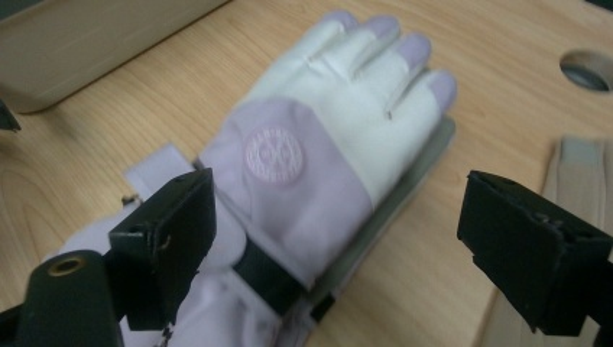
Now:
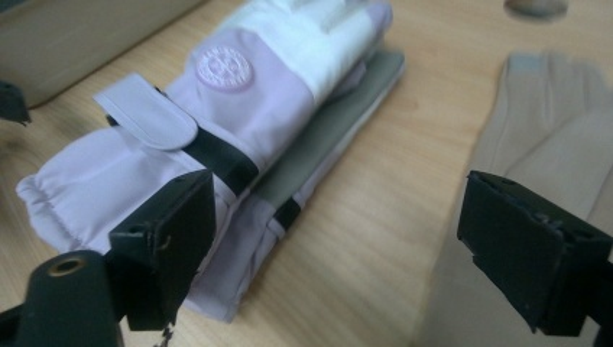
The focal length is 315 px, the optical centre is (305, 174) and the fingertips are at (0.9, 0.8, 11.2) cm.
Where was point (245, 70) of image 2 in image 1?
[297, 158]
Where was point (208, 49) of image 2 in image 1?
[259, 131]
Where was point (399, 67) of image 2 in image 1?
[449, 140]
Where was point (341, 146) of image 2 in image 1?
[382, 229]
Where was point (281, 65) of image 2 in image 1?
[337, 156]
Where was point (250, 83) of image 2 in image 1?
[302, 174]
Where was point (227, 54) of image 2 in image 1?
[279, 137]
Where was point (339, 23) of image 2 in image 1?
[401, 101]
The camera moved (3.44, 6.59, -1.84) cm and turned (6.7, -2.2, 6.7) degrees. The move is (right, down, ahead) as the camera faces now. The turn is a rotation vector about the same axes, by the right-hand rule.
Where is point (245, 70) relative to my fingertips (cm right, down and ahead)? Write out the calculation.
Same point in image 1: (297, 158)
Lens distortion: small
With the camera's turn undone = (297, 158) rotated by (-6.7, 2.2, -6.7) degrees = (309, 195)
Shift in y = 195 - 70 = 125 px
Pixels from centre = 195 - 174 = 21 px
Depth = (focal length · move down - pixels from centre · move ahead) / shift = (315 · 6.59 - 21 · (-1.84)) / 125 = (2075.85 - (-38.64)) / 125 = 2114.49 / 125 = 16.9 cm
Right of the camera = (x - centre x) · depth / focal length = (245 - 305) · 16.9 / 315 = -3.2 cm
Down from the camera = (y - centre y) · depth / focal length = (70 - 174) · 16.9 / 315 = -5.6 cm
Offset = (right, down, depth) - fingertips = (-3.2, -5.6, 16.9) - (0.9, 0.8, 11.2) = (-4.1, -6.4, 5.7) cm
Would the fingertips close on that exact spot? no
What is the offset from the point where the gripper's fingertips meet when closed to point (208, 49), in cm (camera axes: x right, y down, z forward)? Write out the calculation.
Same point in image 1: (259, 131)
Lens distortion: small
With the camera's turn undone = (259, 131) rotated by (-6.7, 2.2, -6.7) degrees = (269, 173)
Shift in y = 173 - 49 = 124 px
Pixels from centre = 173 - 174 = -1 px
Depth = (focal length · move down - pixels from centre · move ahead) / shift = (315 · 6.59 - (-1) · (-1.84)) / 124 = (2075.85 - 1.84) / 124 = 2074.01 / 124 = 16.7 cm
Right of the camera = (x - centre x) · depth / focal length = (208 - 305) · 16.7 / 315 = -5.1 cm
Down from the camera = (y - centre y) · depth / focal length = (49 - 174) · 16.7 / 315 = -6.6 cm
Offset = (right, down, depth) - fingertips = (-5.1, -6.6, 16.7) - (0.9, 0.8, 11.2) = (-6.0, -7.4, 5.5) cm
Would the fingertips close on that exact spot? no
